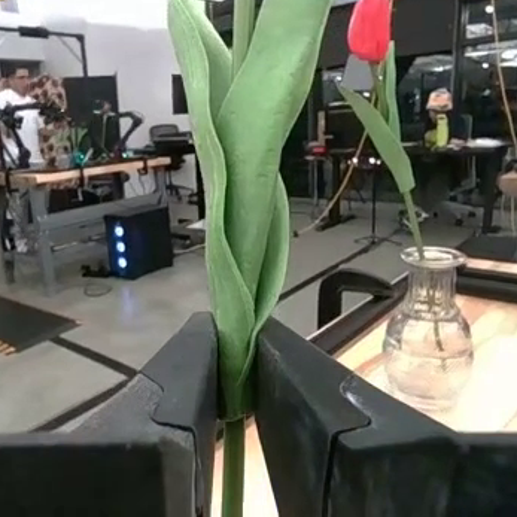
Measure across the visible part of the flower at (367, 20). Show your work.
True size ≈ 2.5 cm
Opposite edges: (350, 19), (389, 23)
Size in the image = √((389 − 350)² + (23 − 19)²) = 39 px
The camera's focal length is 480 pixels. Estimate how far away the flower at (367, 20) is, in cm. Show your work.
Distance = focal length × true size ÷ size in the image = 480 × 2.5 ÷ 39 = 30.8 cm
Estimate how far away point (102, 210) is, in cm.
370.0
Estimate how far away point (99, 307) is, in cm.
310.8
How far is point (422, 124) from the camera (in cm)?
423.6
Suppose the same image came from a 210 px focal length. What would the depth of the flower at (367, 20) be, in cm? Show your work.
Distance = focal length × true size ÷ size in the image = 210 × 2.5 ÷ 39 = 13.5 cm
